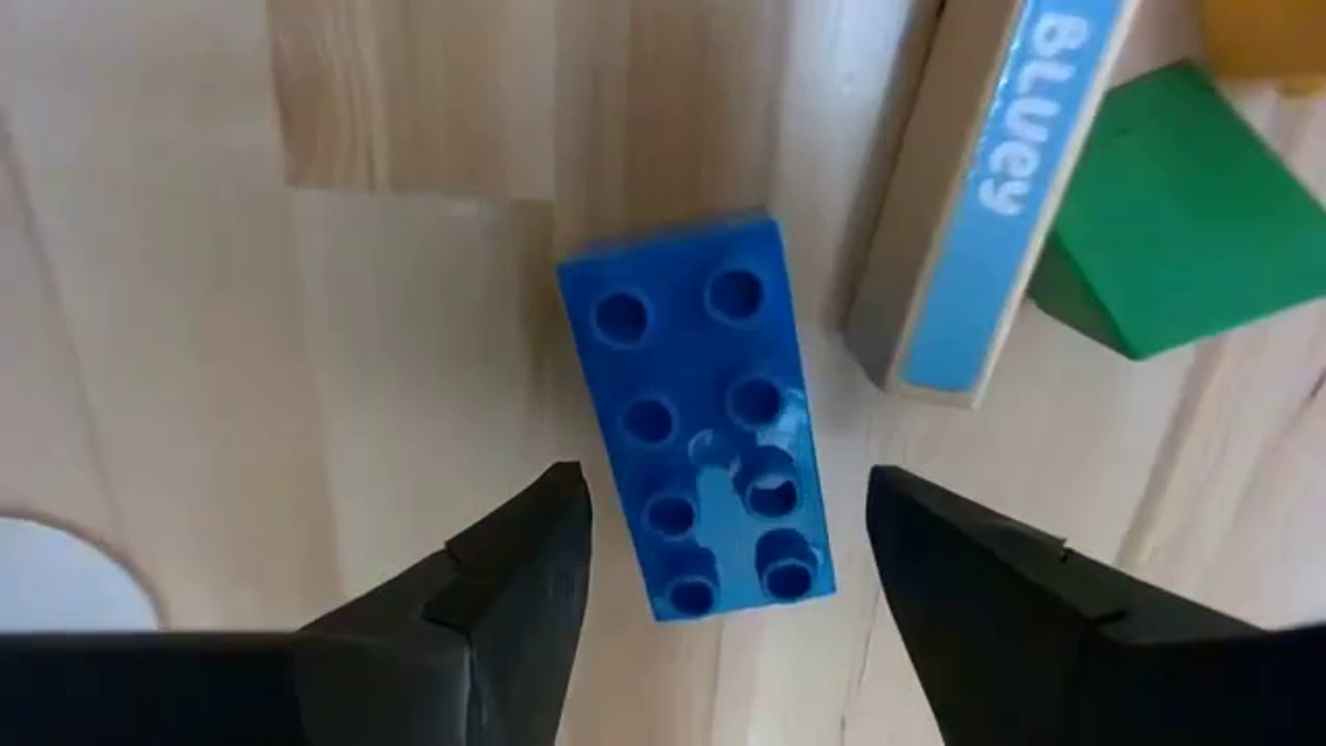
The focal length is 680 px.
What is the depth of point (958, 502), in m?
0.091
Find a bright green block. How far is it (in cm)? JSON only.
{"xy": [1186, 249], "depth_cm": 9.3}
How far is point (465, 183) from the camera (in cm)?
11.3
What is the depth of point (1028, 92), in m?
0.084
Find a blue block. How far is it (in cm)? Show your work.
Position in the image: (674, 297)
Edge pixels: (606, 441), (807, 401)
Apparent size = √((807 − 606)² + (441 − 401)²) = 205 px
Real size ≈ 3.1 cm
Depth = focal length × real size ÷ apparent size = 680 × 3.1 ÷ 205 = 10.3 cm
